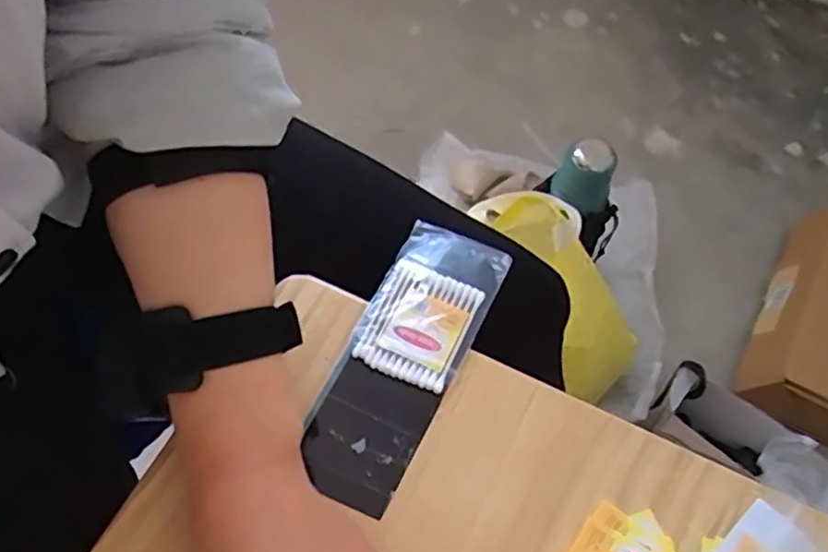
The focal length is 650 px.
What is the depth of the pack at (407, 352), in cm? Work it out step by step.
Endpoints: (463, 237), (328, 498)
Actual size ≈ 16.7 cm
Size in the image = √((463 − 328)² + (498 − 237)²) = 294 px
Distance = focal length × actual size ÷ size in the image = 650 × 16.7 ÷ 294 = 36.9 cm
